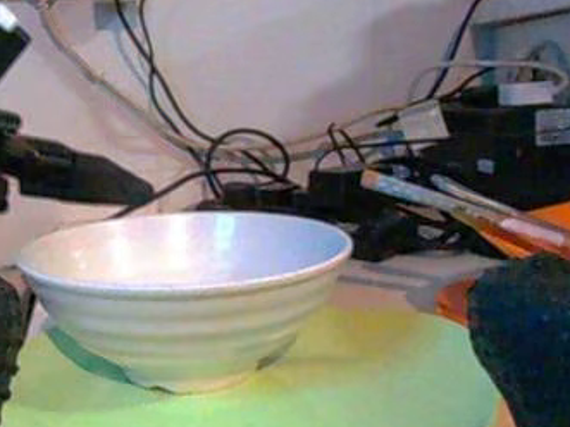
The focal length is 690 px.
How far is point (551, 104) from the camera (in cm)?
67.6
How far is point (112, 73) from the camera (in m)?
0.797
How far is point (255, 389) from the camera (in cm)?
32.1
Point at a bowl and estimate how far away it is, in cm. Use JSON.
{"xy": [179, 290], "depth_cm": 26.5}
